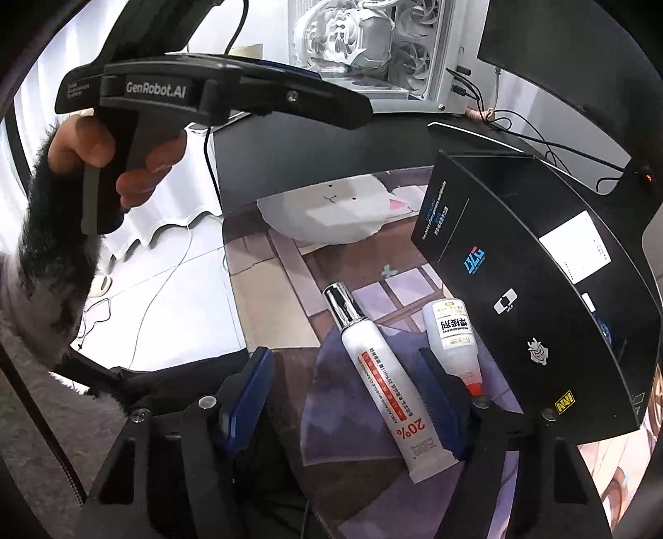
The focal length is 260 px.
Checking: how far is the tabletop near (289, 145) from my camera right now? 25.7 centimeters
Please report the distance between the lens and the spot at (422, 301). 15.0 centimeters
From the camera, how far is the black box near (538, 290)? 8.8 centimeters
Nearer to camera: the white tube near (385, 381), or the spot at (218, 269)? the white tube near (385, 381)
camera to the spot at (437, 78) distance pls 30.2 centimeters
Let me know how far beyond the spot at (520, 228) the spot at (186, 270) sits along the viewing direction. 92.7 centimeters
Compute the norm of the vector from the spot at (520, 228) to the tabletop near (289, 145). 25.9 centimeters
